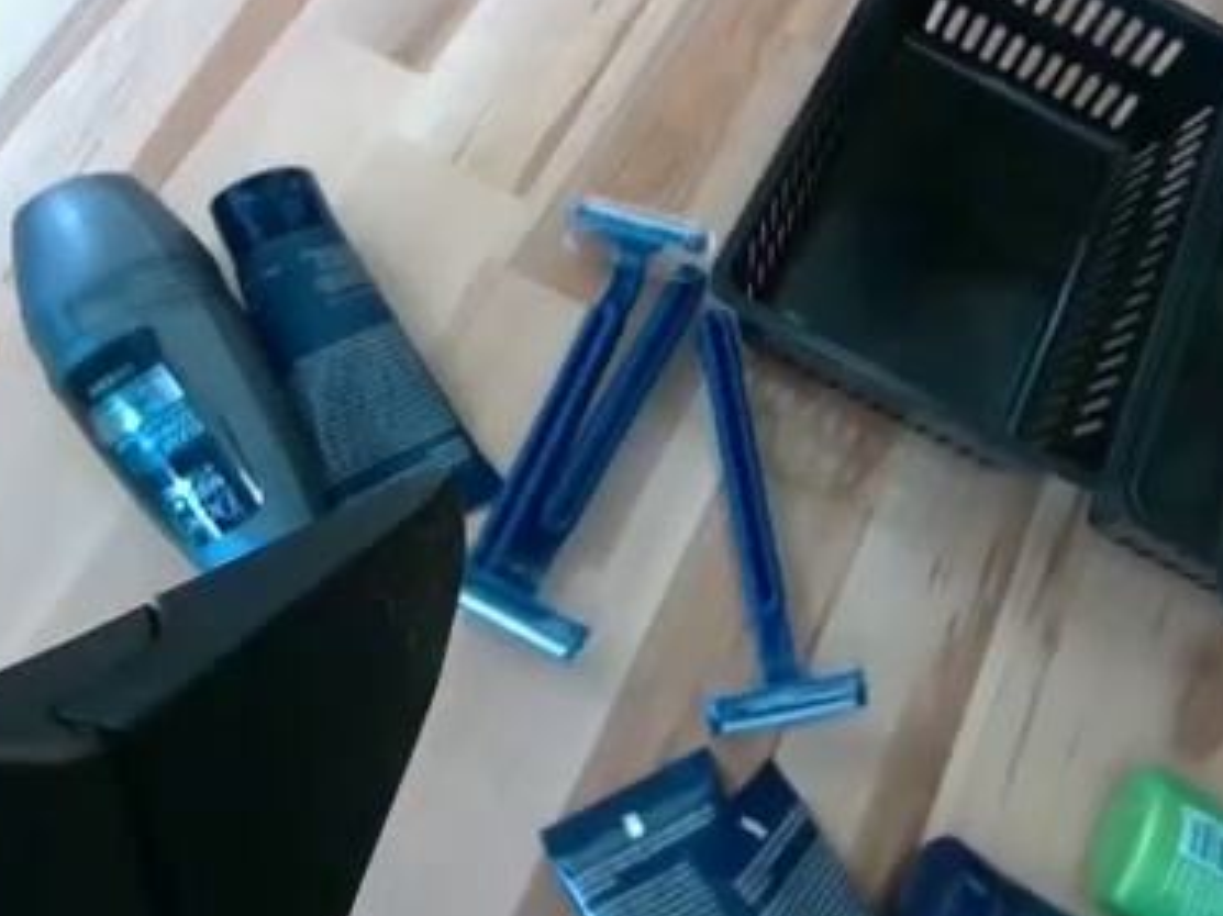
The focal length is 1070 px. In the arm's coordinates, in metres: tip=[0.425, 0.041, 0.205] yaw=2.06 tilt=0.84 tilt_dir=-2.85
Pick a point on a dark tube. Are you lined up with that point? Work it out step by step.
Dark tube: pixel (341, 364)
Going straight down, the gripper lands at: (638, 757)
Gap right in the image ≈ -0.083 m
Gap up in the image ≈ 0.089 m
Image right, in the arm's axes = (cos(yaw), sin(yaw)) = (cos(2.06), sin(2.06)) = (-0.470, 0.883)
Image up, in the arm's axes = (-sin(yaw), cos(yaw)) = (-0.883, -0.470)
Move = gap right × image right + gap up × image up = -0.083 × (-0.470, 0.883) + 0.089 × (-0.883, -0.470) = (-0.040, -0.115) m
New position = tip + move = (0.425, 0.041) + (-0.040, -0.115) = (0.385, -0.074) m
Distance to move = √((-0.040)² + (-0.115)²) = 0.122 m
Lined up (within 0.02 m)? 0.122 ≥ 0.02, so no
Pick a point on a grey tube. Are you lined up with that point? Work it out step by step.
Grey tube: pixel (149, 373)
Going straight down, the gripper lands at: (638, 757)
Gap right in the image ≈ -0.121 m
Gap up in the image ≈ 0.075 m
Image right, in the arm's axes = (cos(yaw), sin(yaw)) = (cos(2.06), sin(2.06)) = (-0.470, 0.883)
Image up, in the arm's axes = (-sin(yaw), cos(yaw)) = (-0.883, -0.470)
Move = gap right × image right + gap up × image up = -0.121 × (-0.470, 0.883) + 0.075 × (-0.883, -0.470) = (-0.009, -0.142) m
New position = tip + move = (0.425, 0.041) + (-0.009, -0.142) = (0.416, -0.101) m
Distance to move = √((-0.009)² + (-0.142)²) = 0.142 m
Lined up (within 0.02 m)? 0.142 ≥ 0.02, so no
